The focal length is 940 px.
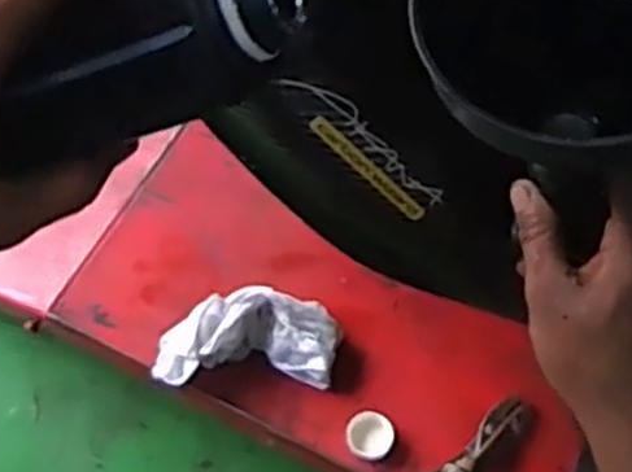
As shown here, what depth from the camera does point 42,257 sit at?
918 millimetres

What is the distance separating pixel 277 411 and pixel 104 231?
0.831ft

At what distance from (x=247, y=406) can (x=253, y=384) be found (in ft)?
0.07

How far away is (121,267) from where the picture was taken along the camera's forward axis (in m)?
0.92

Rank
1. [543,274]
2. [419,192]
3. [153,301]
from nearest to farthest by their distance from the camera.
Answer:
[543,274] < [419,192] < [153,301]

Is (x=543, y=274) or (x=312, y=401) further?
(x=312, y=401)

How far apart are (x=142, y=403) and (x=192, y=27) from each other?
2.483ft

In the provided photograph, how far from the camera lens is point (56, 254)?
92.1 centimetres

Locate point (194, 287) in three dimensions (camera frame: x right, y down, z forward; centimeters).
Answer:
(-11.8, 5.0, 91.2)

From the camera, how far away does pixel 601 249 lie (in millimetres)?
457

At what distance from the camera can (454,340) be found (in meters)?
0.87

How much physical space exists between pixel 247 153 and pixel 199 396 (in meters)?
0.38

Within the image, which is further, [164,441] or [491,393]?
[164,441]

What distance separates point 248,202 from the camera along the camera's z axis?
0.95 meters

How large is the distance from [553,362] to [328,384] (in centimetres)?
41.1

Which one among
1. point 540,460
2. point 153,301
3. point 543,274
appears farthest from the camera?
point 153,301

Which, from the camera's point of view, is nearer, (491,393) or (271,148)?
(271,148)

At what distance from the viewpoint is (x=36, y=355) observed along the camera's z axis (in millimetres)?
1025

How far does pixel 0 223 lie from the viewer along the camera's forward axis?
0.32m

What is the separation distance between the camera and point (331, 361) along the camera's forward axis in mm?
844

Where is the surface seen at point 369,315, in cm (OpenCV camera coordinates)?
(5.0, 7.4, 87.7)

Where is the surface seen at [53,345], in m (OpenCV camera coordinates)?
(-0.284, 0.119, 1.029)

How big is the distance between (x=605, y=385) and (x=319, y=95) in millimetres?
200
